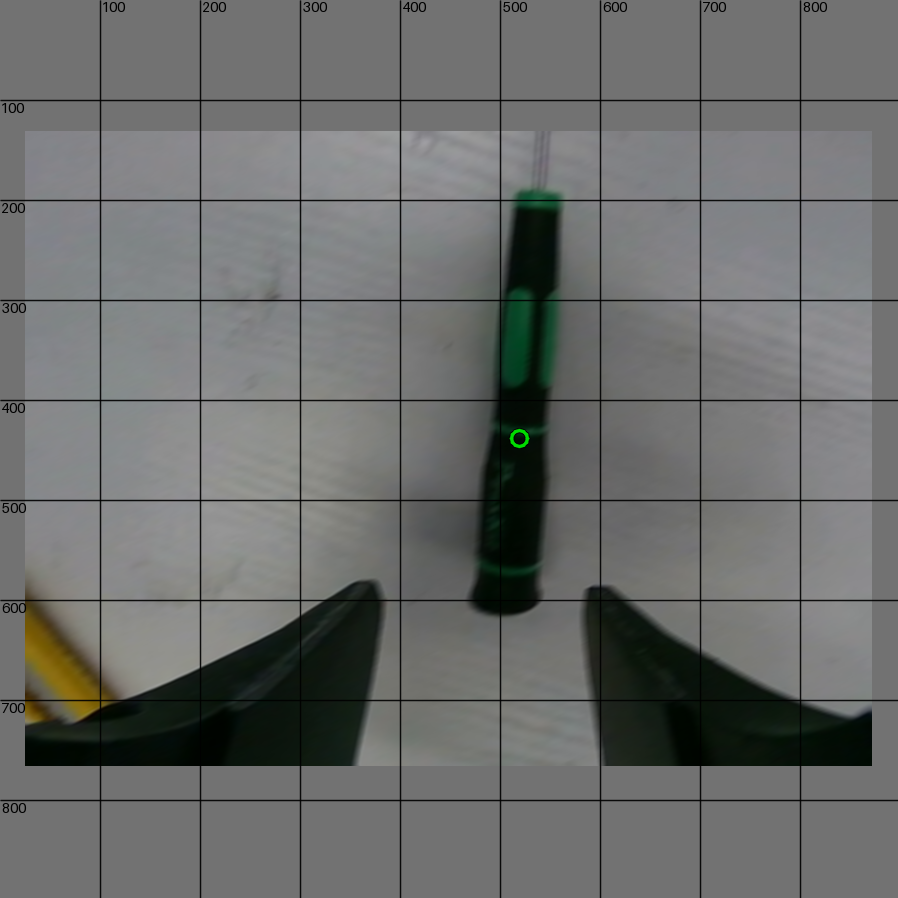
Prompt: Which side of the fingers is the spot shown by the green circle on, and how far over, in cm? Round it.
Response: right by 1

